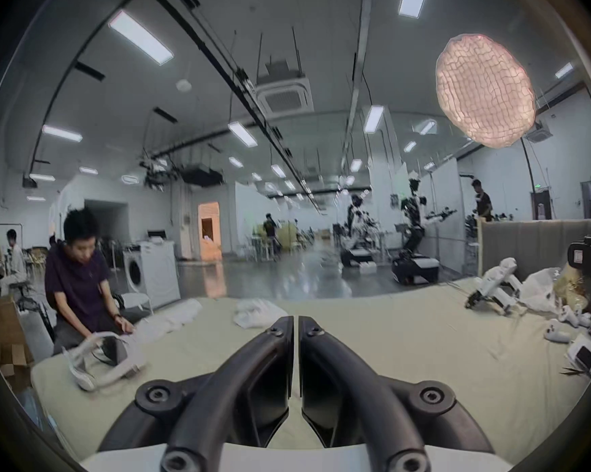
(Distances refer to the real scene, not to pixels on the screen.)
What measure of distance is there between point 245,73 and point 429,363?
5933 mm

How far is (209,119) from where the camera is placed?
508.2 cm

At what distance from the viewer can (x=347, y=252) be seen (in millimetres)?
4064

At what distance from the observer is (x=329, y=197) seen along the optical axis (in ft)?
24.343

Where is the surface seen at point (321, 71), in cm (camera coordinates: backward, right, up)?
(-365.2, 67.1, 418.0)

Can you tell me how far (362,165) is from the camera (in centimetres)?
679.4

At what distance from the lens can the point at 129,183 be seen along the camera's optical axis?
4.940 meters

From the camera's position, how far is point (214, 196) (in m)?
7.147

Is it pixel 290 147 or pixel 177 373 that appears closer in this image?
pixel 177 373

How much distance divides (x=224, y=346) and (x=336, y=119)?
7.177 meters

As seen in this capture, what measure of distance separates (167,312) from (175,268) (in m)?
1.823

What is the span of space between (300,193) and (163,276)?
6.369 meters

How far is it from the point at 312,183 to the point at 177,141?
5648 millimetres

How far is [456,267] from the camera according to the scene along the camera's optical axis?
2.318 m

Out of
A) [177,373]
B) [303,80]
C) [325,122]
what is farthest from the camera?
[325,122]

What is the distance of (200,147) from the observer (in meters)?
6.358

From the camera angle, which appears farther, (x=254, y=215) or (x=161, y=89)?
(x=254, y=215)

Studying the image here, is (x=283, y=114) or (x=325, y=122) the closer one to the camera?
(x=283, y=114)

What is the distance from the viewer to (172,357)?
470mm

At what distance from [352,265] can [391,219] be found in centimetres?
247.6

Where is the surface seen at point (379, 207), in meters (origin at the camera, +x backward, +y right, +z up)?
(-5.524, 2.591, 0.886)

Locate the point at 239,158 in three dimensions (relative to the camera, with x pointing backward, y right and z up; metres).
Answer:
(-7.519, -2.405, 3.283)

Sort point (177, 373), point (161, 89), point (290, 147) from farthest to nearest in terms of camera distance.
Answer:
point (290, 147)
point (161, 89)
point (177, 373)
